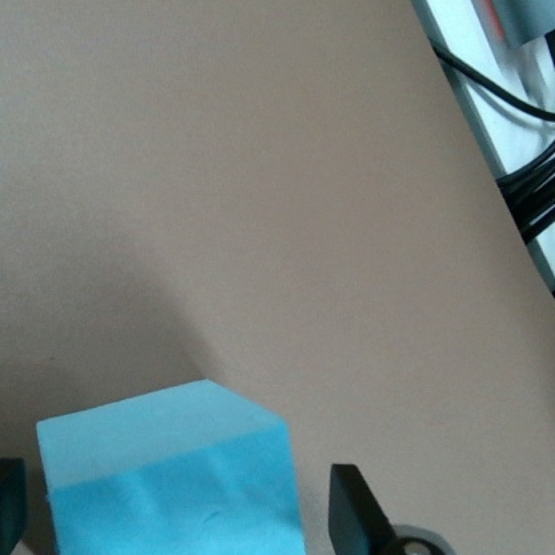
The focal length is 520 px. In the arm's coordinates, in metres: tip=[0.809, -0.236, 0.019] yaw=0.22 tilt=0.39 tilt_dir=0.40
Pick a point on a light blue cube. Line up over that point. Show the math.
Light blue cube: pixel (170, 500)
Spot straight below the gripper: (178, 489)
Gap right in the picture ~ -0.015 m
Gap up in the picture ~ 0.015 m, ignoring height (the point only appears below the landing spot because of the viewpoint)
Picture right, in the arm's axes = (cos(yaw), sin(yaw)) = (cos(0.22), sin(0.22)) = (0.976, 0.218)
Picture up, in the arm's axes = (-sin(yaw), cos(yaw)) = (-0.218, 0.976)
Move = gap right * picture right + gap up * picture up = -0.015 * (0.976, 0.218) + 0.015 * (-0.218, 0.976) = (-0.018, 0.011) m
Goal = tip + move = (0.809, -0.236) + (-0.018, 0.011) = (0.791, -0.225) m
Length of the move = sqrt((-0.018)**2 + 0.011**2) = 0.021 m
Lined up before moving (within 0.02 m)? 0.021 >= 0.02, so no
